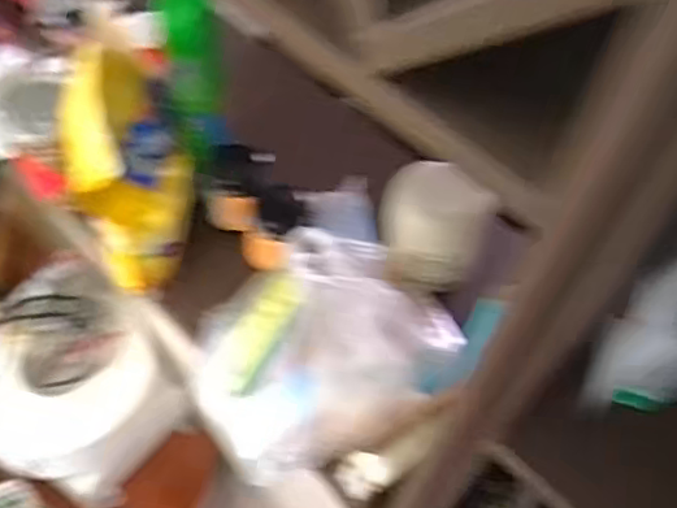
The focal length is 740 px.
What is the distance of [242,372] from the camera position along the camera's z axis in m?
0.757

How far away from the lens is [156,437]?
944 mm

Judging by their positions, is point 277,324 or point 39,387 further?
point 39,387

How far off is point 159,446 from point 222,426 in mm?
250

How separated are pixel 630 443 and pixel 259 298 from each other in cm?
39.4

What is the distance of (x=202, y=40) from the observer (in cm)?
73.2

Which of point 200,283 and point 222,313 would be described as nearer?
point 222,313

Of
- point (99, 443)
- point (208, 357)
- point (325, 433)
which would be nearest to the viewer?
point (325, 433)

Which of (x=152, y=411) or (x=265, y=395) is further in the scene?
(x=152, y=411)

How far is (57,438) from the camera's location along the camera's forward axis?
0.872 m

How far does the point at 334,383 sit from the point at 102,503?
425 mm

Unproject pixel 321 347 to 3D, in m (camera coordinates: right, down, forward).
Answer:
(-0.017, 0.089, 0.705)

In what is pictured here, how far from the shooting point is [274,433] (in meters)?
0.706

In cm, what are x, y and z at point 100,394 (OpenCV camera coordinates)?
(-28.9, 17.0, 88.1)

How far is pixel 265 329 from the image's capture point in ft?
2.500

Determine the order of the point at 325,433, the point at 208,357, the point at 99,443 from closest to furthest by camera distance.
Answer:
the point at 325,433
the point at 208,357
the point at 99,443

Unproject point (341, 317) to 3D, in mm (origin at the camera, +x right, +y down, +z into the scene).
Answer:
(2, 59, 690)

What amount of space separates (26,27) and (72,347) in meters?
0.411

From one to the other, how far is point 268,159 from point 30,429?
1.402ft

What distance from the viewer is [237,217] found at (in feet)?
2.736

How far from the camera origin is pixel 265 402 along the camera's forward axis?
2.401ft

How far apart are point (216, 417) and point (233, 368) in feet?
0.175

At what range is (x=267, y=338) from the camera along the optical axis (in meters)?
0.756
